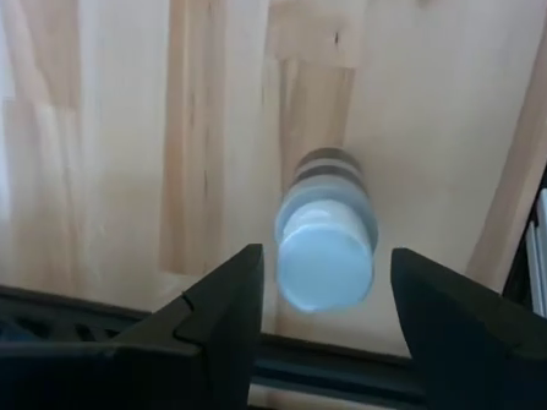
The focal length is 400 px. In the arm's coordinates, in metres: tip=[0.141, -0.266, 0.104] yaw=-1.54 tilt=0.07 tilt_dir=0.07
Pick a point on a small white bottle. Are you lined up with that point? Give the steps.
Small white bottle: at (326, 222)
Where the gripper would land: (328, 262)
Offset right in the image ≈ -0.001 m
Offset up in the image ≈ 0.012 m
Image right, in the arm's axes = (cos(yaw), sin(yaw)) = (cos(-1.54), sin(-1.54)) = (0.031, -1.000)
Image up, in the arm's axes = (-sin(yaw), cos(yaw)) = (1.000, 0.031)
Move = offset right · image right + offset up · image up = -0.001 · (0.031, -1.000) + 0.012 · (1.000, 0.031) = (0.012, 0.001) m
Target = tip + move = (0.141, -0.266) + (0.012, 0.001) = (0.153, -0.265) m
Distance to move = √(0.012² + 0.001²) = 0.012 m
Lined up (within 0.02 m)? 0.012 < 0.02, so yes
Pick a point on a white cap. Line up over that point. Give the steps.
White cap: at (326, 250)
Where the gripper would land: (328, 262)
Offset right in the image ≈ -0.001 m
Offset up in the image ≈ 0.005 m
Image right, in the arm's axes = (cos(yaw), sin(yaw)) = (cos(-1.54), sin(-1.54)) = (0.031, -1.000)
Image up, in the arm's axes = (-sin(yaw), cos(yaw)) = (1.000, 0.031)
Move = offset right · image right + offset up · image up = -0.001 · (0.031, -1.000) + 0.005 · (1.000, 0.031) = (0.005, 0.001) m
Target = tip + move = (0.141, -0.266) + (0.005, 0.001) = (0.146, -0.265) m
Distance to move = √(0.005² + 0.001²) = 0.005 m
Lined up before moving (within 0.02 m)? 0.005 < 0.02, so yes
